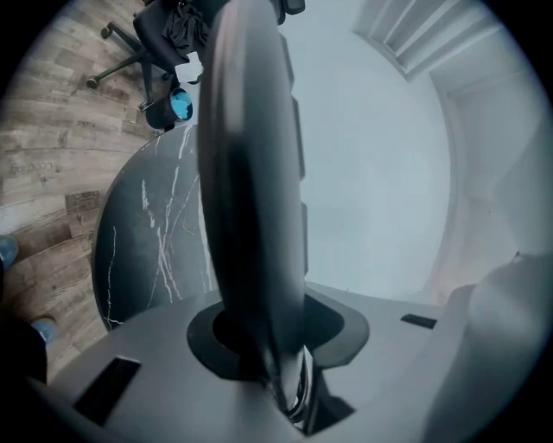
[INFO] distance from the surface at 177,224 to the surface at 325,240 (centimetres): 82
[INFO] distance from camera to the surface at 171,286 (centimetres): 16
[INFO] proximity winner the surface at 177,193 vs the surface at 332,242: surface at 177,193
